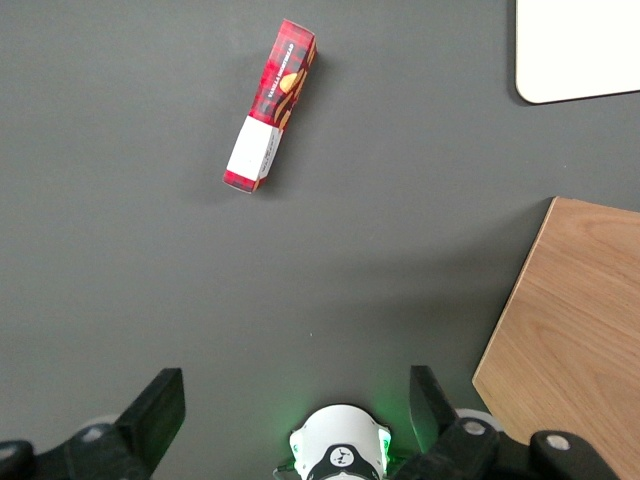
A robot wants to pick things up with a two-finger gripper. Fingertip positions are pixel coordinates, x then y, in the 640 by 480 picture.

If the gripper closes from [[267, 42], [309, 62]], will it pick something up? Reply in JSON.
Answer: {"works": false, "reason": "off_balance"}

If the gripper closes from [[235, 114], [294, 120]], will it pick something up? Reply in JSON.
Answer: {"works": true}

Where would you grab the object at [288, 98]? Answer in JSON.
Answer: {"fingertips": [[243, 93], [292, 127]]}

